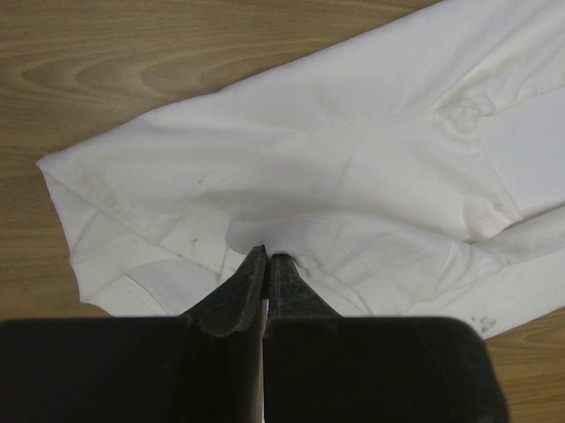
Along the approach direction, how far must the gripper still advance to reach the white cloth located at 385,152?
(a) 0.037 metres (b) 0.023 metres (c) 0.059 metres (d) 0.093 metres
-> d
Where does the white cloth located at 385,152 sit, left or right, with respect to the gripper?
(a) right (b) left
-> a
